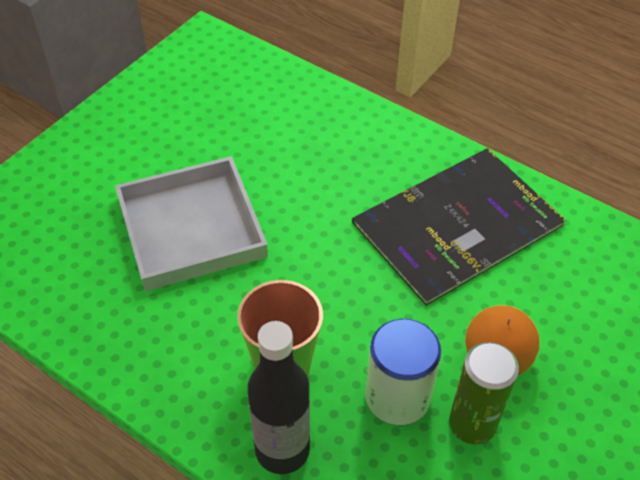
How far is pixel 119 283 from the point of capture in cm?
106.3

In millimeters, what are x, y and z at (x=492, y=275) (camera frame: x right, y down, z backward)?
(217, 45, -1075)

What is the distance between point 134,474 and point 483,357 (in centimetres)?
124.4

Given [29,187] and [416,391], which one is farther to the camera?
[29,187]

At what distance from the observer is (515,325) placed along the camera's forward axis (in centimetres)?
94.0

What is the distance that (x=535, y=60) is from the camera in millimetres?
2748

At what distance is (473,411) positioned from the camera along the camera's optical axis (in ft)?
2.87

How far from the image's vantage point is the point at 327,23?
2.86 m

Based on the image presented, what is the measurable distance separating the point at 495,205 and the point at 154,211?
0.45 meters

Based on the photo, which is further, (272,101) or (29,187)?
(272,101)

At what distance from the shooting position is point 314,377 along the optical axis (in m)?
0.98

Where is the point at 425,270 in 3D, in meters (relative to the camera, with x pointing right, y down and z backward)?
(0.132, 0.038, -1.066)

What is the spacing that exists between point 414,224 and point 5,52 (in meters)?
1.82

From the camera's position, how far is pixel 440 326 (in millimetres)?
1028

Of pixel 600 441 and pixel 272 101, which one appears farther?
pixel 272 101

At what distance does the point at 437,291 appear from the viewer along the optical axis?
3.434 feet

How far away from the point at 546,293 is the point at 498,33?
6.396 ft

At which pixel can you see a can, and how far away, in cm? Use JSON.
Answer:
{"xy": [402, 371], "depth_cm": 86.4}

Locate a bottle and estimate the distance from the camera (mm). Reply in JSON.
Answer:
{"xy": [279, 403], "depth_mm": 795}
